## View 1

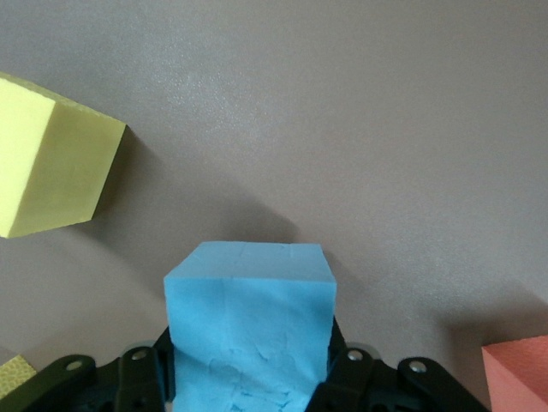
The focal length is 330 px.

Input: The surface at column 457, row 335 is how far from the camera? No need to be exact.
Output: About 20 centimetres
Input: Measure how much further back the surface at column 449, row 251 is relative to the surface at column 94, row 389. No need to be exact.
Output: About 9 centimetres
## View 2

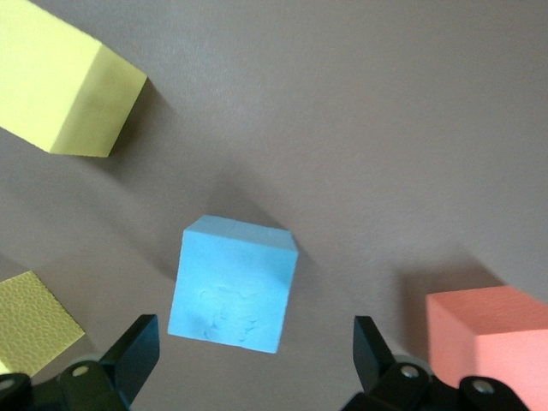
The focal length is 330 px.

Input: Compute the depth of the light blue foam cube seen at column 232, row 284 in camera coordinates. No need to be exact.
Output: About 18 centimetres
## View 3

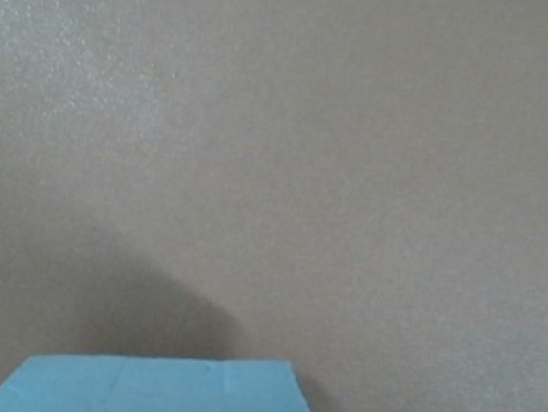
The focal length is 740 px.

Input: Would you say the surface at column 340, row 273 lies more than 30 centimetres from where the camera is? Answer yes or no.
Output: No
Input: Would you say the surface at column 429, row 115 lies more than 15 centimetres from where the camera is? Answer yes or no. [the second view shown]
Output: Yes
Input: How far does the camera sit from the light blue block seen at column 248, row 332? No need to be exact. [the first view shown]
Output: About 12 centimetres
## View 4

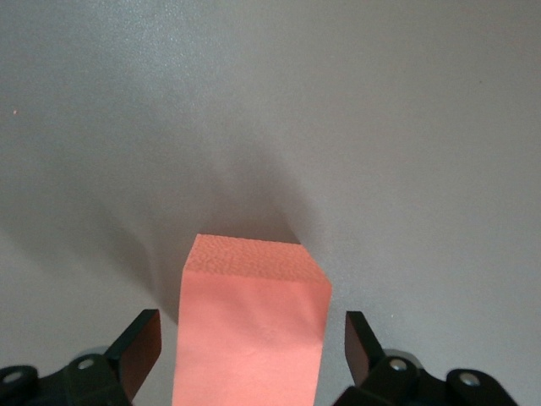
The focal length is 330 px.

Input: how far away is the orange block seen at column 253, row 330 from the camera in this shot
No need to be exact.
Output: About 13 centimetres
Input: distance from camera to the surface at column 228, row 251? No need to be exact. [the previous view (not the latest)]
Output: About 19 centimetres
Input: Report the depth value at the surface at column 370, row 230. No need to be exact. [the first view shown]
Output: About 19 centimetres
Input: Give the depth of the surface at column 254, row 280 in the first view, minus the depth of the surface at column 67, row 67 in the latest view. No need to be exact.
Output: -5 centimetres
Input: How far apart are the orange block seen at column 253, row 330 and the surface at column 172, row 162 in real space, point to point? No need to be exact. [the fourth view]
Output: About 10 centimetres
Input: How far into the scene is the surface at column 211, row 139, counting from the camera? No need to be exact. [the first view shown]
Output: About 19 centimetres
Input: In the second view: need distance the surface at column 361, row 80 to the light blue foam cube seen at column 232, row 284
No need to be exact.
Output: About 16 centimetres
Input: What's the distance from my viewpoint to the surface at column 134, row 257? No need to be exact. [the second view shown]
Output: About 24 centimetres
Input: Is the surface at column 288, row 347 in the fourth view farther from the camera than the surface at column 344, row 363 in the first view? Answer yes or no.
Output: Yes
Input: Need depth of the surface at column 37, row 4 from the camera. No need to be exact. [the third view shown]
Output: About 19 centimetres
